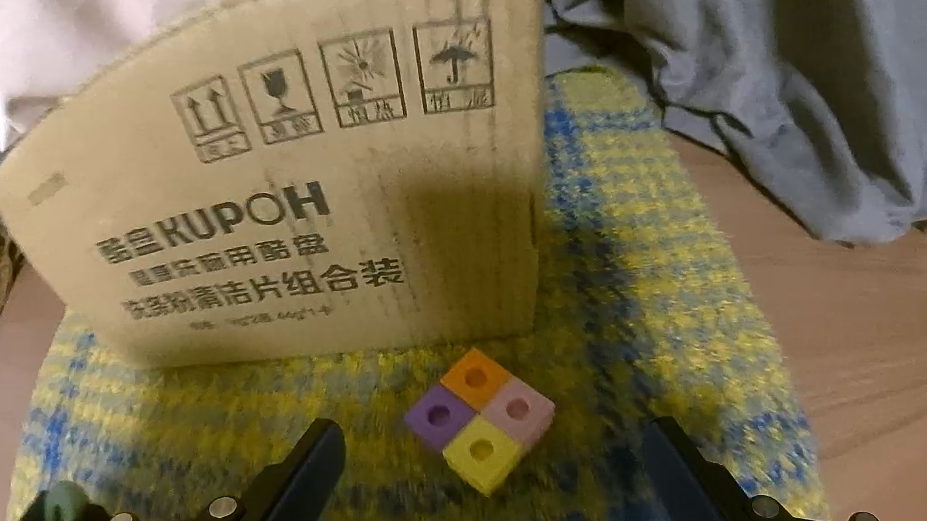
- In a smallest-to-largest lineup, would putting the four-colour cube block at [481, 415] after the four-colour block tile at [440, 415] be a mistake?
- No
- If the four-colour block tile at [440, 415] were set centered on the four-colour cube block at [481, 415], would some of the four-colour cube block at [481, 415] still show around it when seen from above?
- Yes
